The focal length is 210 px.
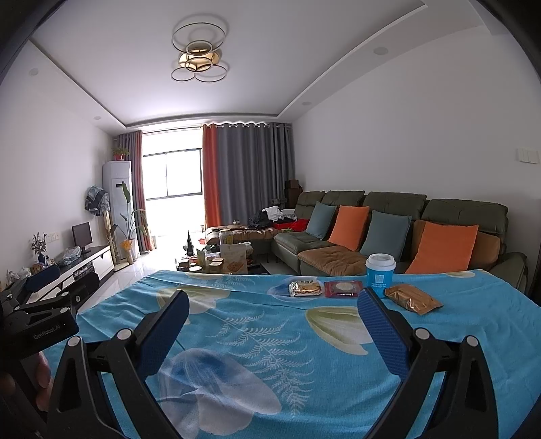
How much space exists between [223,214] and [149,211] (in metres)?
1.513

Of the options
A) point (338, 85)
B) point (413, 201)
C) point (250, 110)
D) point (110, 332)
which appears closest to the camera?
point (110, 332)

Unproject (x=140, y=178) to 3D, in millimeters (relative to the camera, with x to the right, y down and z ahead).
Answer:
(-2402, -1021, 3135)

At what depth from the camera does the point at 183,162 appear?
3.600 meters

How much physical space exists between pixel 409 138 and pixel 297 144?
2.622 m

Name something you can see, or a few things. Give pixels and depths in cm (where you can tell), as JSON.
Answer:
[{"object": "blue flowered tabletop", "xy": [271, 338], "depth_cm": 27.2}, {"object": "clear cracker packet", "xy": [304, 288]}, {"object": "red wrapper", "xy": [343, 289], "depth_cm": 39.0}, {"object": "crinkled gold foil bag", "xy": [413, 298], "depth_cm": 29.8}, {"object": "blue lidded paper cup", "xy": [379, 274], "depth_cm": 34.2}]

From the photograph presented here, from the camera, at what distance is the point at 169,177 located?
3575mm

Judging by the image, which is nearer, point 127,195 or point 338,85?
point 338,85

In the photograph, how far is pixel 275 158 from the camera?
3.909 meters

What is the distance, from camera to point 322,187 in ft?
10.234

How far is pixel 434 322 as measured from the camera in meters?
0.234

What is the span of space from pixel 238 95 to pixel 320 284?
123.44 inches

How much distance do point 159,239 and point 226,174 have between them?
1832mm

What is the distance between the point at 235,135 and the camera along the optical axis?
3.603m

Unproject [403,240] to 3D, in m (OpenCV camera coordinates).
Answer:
(0.940, 0.044, 1.285)

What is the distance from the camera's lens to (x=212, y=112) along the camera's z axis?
309.4cm

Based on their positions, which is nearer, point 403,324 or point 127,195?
point 403,324

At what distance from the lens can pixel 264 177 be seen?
12.837 feet
